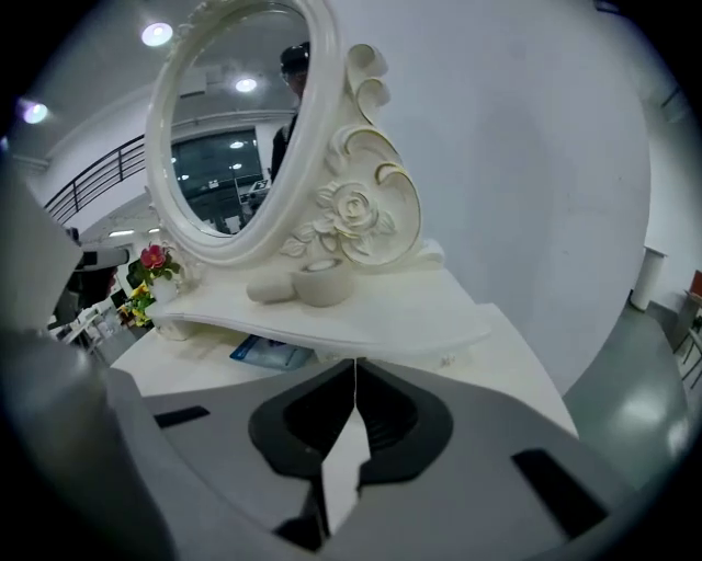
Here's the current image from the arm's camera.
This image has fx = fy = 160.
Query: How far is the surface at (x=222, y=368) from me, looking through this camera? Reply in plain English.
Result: About 8.7 inches from the camera.
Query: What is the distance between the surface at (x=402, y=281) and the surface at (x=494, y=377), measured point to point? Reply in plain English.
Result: Around 6.8 inches.
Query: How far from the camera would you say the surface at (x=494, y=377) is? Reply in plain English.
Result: Estimated at 5.8 inches.
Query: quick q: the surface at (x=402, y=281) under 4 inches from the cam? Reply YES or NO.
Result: NO
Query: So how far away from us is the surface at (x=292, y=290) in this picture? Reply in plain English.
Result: Close to 7.6 inches.
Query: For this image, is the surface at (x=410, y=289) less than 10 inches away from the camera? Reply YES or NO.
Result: YES
